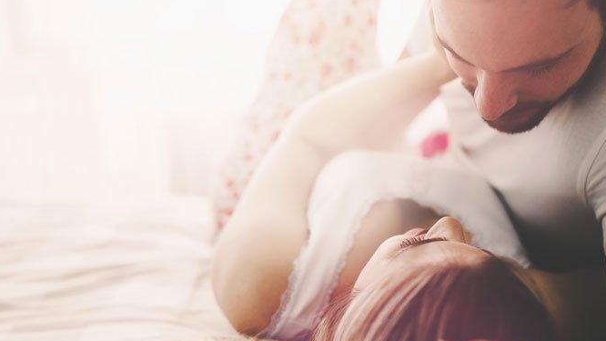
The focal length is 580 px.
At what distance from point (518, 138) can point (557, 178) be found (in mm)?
91

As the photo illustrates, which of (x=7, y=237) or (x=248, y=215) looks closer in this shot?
(x=248, y=215)

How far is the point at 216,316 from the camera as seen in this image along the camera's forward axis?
2.36 ft

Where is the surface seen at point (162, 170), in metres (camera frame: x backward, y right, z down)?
(-1.76, -0.41, 0.00)

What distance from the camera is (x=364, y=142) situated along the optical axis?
2.17 feet

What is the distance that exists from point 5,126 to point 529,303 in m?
1.77

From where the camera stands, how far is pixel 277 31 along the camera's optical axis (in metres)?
0.94

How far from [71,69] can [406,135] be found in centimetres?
133

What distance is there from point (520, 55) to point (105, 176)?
1543mm

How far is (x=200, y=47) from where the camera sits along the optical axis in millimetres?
1580

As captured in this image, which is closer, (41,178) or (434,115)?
(434,115)

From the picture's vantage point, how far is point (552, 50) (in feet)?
1.45

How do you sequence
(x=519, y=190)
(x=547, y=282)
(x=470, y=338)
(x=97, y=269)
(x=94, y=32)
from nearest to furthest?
(x=470, y=338) < (x=547, y=282) < (x=519, y=190) < (x=97, y=269) < (x=94, y=32)

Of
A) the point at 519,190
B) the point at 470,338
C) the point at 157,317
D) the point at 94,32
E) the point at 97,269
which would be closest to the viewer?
the point at 470,338

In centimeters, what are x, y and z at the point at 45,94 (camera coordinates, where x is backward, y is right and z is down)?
(-177, -75, -22)

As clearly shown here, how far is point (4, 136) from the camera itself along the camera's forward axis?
1793mm

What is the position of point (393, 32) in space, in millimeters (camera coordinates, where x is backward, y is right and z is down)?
(-1018, 162, -246)

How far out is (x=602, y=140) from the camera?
483 millimetres

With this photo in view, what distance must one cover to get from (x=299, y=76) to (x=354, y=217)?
1.48 ft

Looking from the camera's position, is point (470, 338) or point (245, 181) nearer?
point (470, 338)

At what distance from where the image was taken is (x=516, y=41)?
44cm

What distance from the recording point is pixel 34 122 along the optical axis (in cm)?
179

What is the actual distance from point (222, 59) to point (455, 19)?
1.14 m
